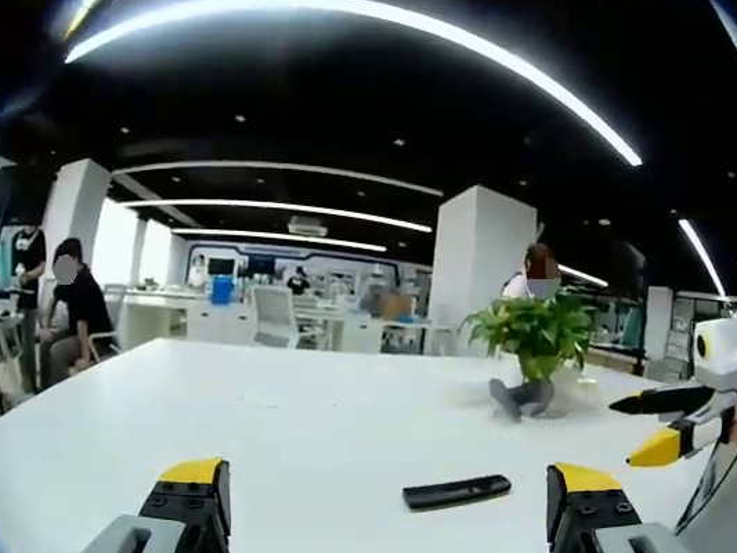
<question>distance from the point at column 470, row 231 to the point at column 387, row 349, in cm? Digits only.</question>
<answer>188.3</answer>
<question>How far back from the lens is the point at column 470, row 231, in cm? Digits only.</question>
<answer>325.8</answer>
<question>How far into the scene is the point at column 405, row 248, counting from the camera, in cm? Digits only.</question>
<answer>528.5</answer>
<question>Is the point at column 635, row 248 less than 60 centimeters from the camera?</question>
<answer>no</answer>
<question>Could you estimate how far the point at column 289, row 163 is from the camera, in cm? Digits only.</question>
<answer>336.3</answer>
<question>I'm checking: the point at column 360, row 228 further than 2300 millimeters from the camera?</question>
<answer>yes</answer>
